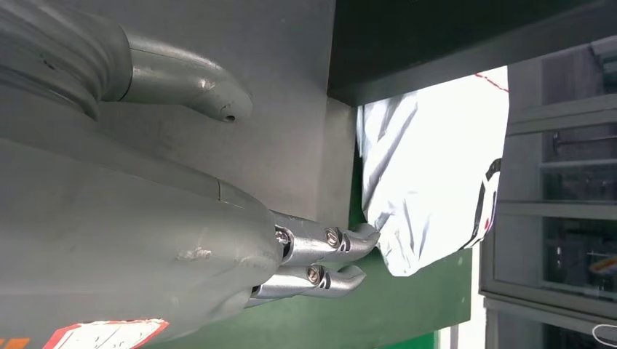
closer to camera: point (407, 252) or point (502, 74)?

point (407, 252)

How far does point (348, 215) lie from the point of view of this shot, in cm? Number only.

32.8

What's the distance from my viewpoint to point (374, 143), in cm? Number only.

33.6

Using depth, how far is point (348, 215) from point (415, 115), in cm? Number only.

12.2

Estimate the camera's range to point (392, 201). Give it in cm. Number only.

34.0

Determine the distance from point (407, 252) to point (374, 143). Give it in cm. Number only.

12.6

